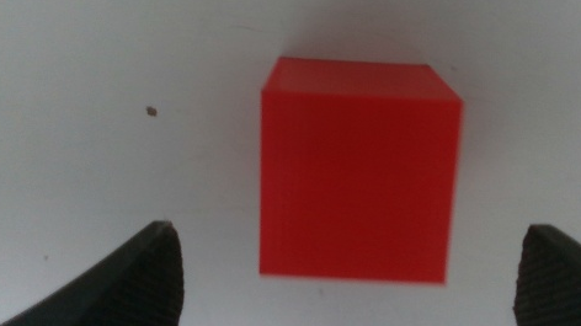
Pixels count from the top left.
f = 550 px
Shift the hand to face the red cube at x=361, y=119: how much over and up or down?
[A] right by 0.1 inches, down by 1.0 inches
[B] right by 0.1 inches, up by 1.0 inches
B
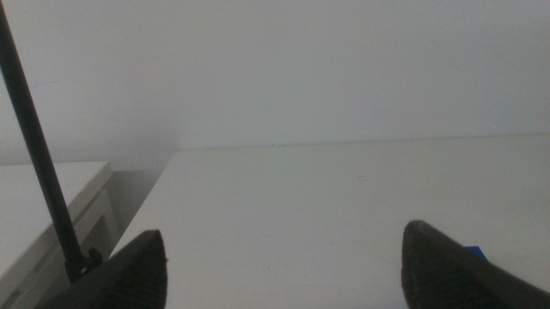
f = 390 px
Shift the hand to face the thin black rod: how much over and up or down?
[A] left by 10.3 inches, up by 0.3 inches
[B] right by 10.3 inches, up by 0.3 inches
A
